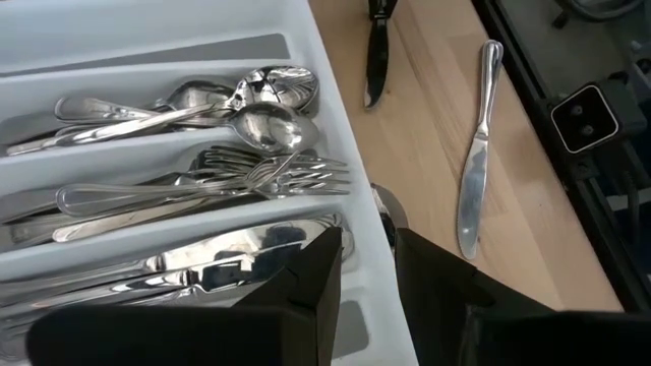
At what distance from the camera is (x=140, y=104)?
0.817ft

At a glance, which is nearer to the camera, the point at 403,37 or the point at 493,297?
the point at 493,297

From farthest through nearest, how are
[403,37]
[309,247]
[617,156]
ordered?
1. [403,37]
2. [617,156]
3. [309,247]

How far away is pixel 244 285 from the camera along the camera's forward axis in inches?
8.37

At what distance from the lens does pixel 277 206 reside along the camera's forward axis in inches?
8.57

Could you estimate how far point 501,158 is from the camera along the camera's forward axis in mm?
279

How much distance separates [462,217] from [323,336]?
8.34 inches

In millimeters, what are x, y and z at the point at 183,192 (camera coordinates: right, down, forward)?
(-95, 4, 215)

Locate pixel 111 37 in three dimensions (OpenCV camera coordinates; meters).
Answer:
(-0.176, -0.121, 0.265)

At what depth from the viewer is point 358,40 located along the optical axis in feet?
1.009

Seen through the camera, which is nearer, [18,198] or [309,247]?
[309,247]

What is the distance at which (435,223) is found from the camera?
252mm

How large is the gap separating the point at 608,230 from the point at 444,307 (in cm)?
28.1

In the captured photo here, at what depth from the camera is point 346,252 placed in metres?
0.223

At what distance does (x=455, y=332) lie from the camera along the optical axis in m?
0.063

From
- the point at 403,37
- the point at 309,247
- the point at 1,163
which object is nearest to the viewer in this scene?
the point at 309,247

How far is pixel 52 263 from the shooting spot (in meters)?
0.190

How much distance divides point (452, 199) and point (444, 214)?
1.4 cm

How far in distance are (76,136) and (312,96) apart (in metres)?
0.166

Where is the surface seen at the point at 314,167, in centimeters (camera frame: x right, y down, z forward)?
(-0.9, -1.3, 22.0)

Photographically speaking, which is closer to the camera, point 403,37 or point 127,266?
point 127,266

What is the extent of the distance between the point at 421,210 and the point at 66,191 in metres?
0.246

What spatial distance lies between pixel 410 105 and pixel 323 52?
9.3cm
